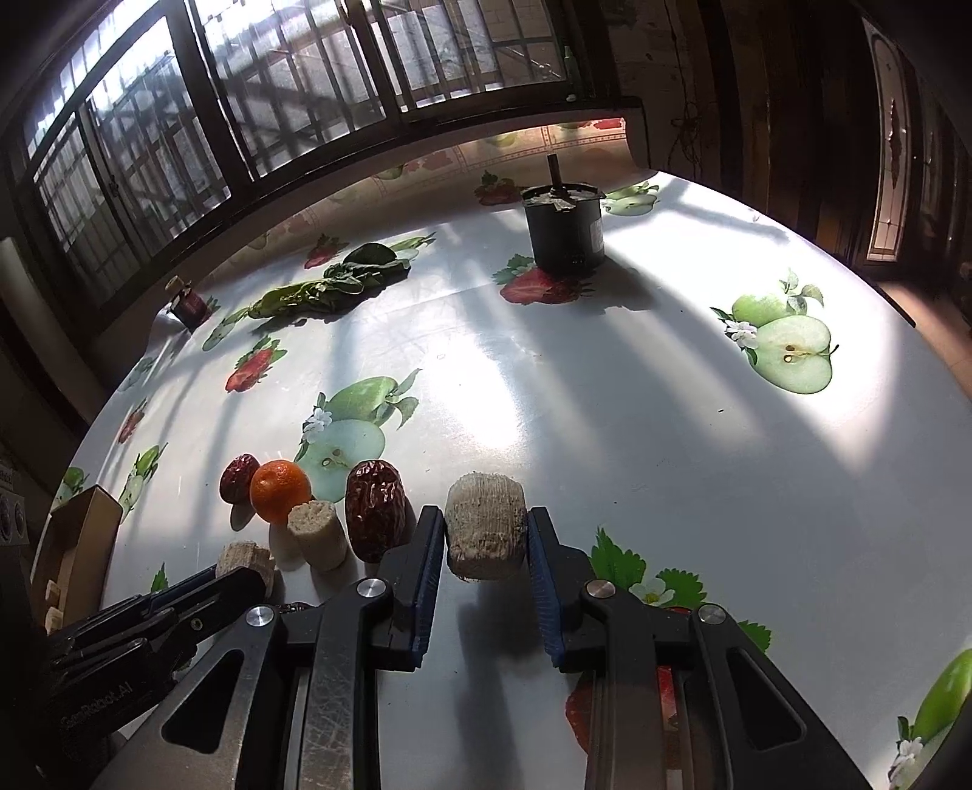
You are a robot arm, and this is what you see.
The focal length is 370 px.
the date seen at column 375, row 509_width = 24 mm
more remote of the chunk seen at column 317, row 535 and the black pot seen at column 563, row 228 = the black pot
